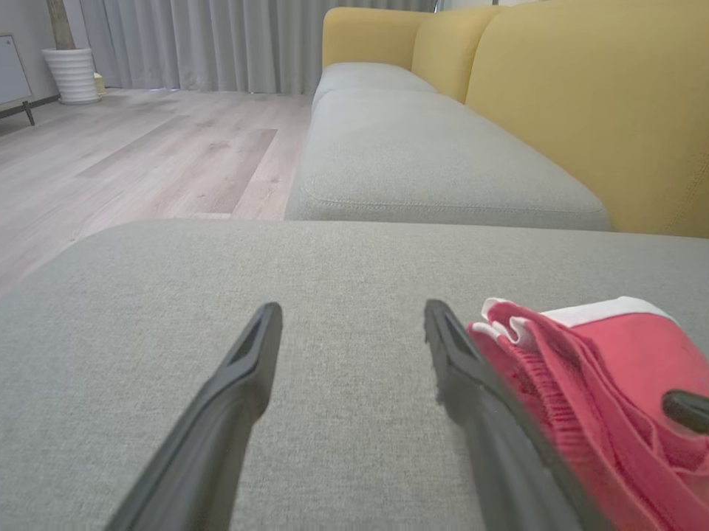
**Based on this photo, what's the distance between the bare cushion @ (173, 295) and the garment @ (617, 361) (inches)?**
12.0 inches

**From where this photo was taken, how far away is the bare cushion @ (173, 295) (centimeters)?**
29.0 centimeters

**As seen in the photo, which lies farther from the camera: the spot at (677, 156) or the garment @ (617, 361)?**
The spot at (677, 156)

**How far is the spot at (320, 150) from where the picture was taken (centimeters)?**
74.4 centimeters

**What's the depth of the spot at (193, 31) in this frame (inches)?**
125.2 inches

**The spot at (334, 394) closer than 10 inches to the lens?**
Yes

